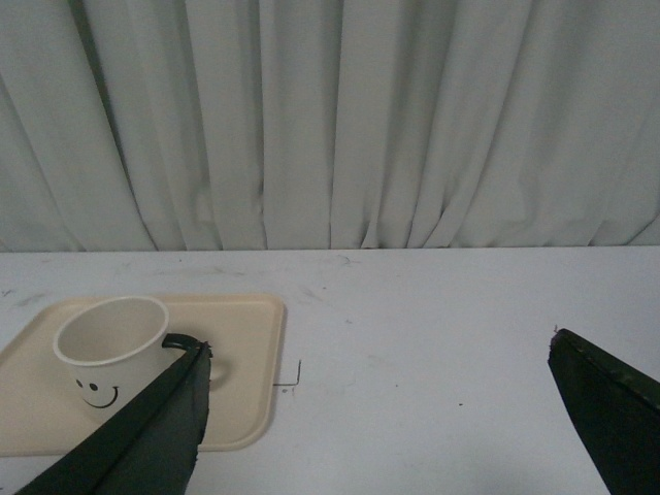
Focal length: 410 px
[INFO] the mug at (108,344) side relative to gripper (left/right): left
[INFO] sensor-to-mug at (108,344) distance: 40 centimeters
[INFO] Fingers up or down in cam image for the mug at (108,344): down
